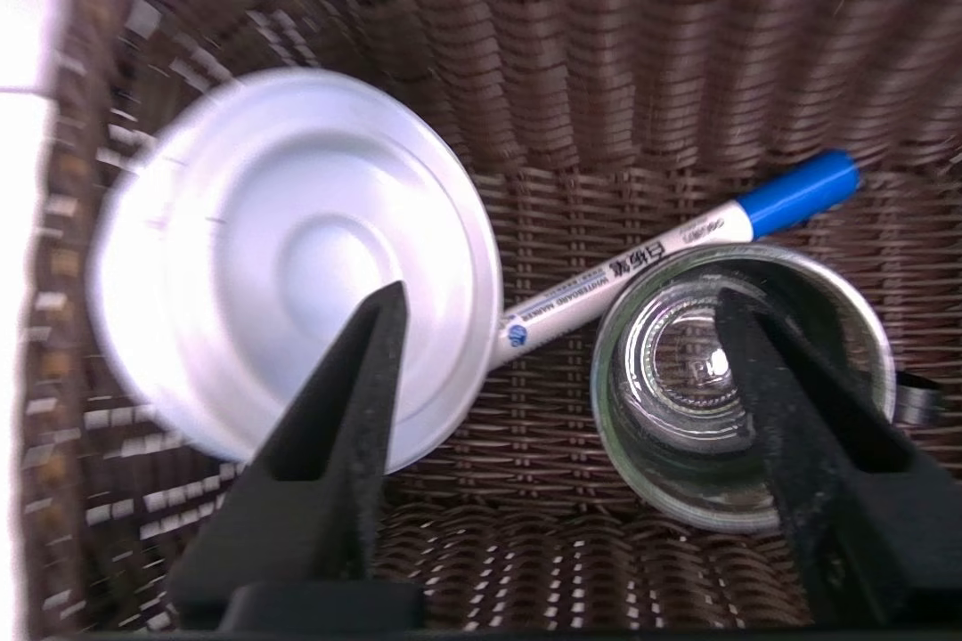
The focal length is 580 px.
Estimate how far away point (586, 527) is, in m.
0.20
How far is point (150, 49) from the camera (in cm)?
14.5
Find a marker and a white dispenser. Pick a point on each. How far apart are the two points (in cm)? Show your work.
Marker: pixel (595, 290), depth ≈ 20.5 cm
White dispenser: pixel (294, 266), depth ≈ 15.5 cm
Offset across the image ≈ 8.8 cm
Depth offset = 20.5 − 15.5 = 5.0 cm
Distance = √(offset across the image² + depth offset²) = √(8.8² + 5.0²) = 10.1 cm
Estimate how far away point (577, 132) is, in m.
0.20
